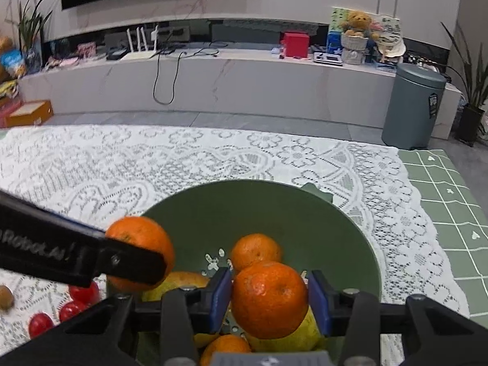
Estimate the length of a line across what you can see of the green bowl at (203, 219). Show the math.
Real span ≈ 18.3 cm
Edge pixels: (144, 215), (369, 243)
Apparent span = √((369 − 144)² + (243 − 215)²) = 227 px
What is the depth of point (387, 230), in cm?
35.7
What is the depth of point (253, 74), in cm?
144.3
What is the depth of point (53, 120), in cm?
157.8
